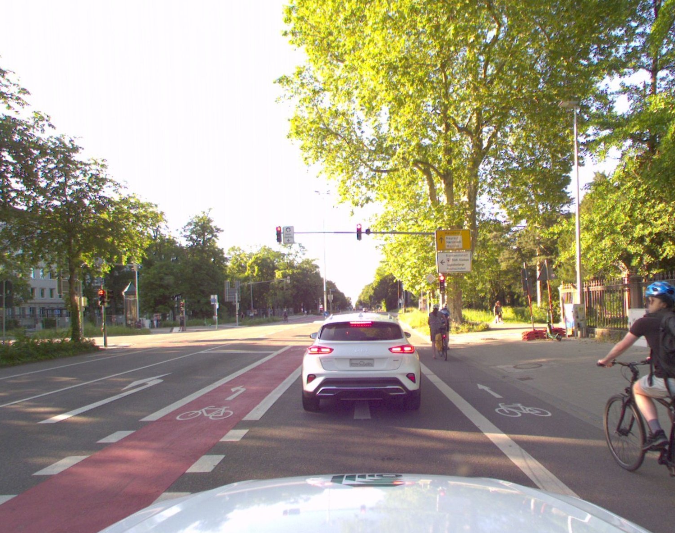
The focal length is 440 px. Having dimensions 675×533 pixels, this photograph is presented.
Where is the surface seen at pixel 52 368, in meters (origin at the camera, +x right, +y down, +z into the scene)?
(-8.85, 3.19, 13.90)

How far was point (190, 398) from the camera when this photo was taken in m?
7.80

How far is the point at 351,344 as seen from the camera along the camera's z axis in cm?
617

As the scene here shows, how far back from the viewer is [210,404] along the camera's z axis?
286 inches

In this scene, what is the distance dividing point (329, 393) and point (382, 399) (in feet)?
3.73

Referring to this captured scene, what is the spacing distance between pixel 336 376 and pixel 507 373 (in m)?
5.53

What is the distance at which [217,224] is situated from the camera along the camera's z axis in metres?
69.4

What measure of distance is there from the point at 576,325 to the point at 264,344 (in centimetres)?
1286

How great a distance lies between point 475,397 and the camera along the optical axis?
24.1 ft

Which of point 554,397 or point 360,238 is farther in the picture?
point 360,238

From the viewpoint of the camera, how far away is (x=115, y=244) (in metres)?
22.3

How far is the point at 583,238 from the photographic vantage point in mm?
17339

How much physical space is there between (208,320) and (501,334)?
4756 centimetres

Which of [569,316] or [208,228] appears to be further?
[208,228]

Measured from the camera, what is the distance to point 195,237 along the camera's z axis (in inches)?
2589

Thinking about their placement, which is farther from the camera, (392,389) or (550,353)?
(550,353)

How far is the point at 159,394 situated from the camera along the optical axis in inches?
331

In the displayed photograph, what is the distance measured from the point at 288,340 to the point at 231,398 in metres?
14.3

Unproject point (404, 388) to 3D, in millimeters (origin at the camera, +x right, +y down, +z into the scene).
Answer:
(985, 1740, 6124)

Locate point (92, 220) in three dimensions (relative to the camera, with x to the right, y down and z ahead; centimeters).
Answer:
(-1098, -197, 2067)

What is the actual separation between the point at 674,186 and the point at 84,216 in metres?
22.0

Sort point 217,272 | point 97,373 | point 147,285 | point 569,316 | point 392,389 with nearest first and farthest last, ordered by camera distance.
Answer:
point 392,389 → point 97,373 → point 569,316 → point 147,285 → point 217,272

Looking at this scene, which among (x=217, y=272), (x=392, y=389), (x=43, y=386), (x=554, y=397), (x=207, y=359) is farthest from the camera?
(x=217, y=272)
